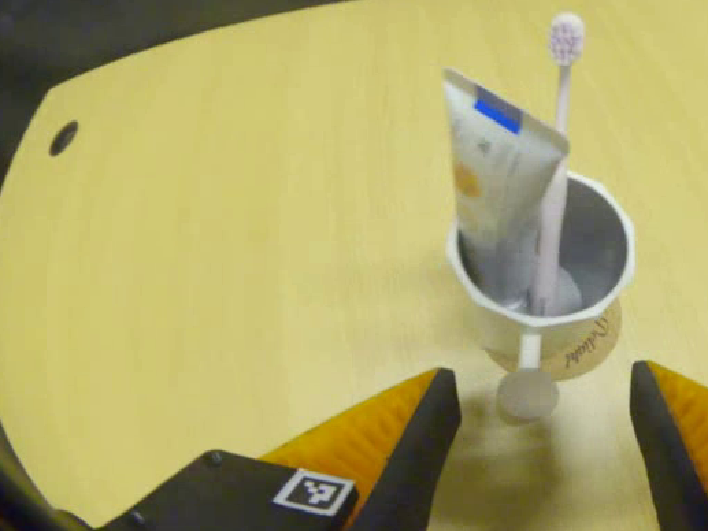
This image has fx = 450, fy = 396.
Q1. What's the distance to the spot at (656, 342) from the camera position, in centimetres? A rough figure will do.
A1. 26 centimeters

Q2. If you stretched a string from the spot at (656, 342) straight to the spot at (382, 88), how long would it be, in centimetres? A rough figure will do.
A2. 37 centimeters

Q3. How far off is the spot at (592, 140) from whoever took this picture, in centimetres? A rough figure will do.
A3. 33 centimeters

